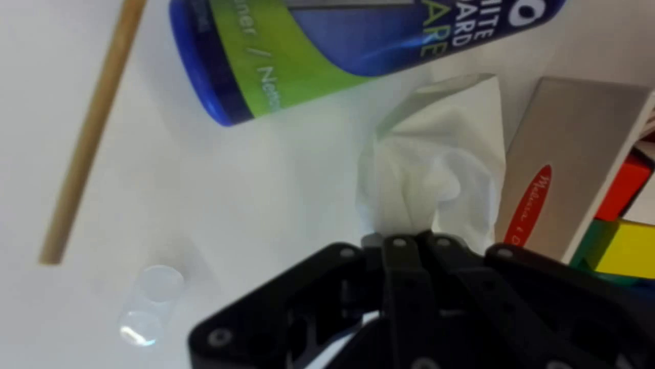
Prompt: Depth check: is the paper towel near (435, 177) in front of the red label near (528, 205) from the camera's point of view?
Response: Yes.

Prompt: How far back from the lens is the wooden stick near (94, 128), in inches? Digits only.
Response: 6.8

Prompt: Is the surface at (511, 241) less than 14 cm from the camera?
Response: No.

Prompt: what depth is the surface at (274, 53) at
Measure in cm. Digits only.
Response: 12.6

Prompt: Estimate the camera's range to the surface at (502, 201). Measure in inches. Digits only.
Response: 8.2

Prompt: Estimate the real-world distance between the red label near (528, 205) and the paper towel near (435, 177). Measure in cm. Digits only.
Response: 7.2

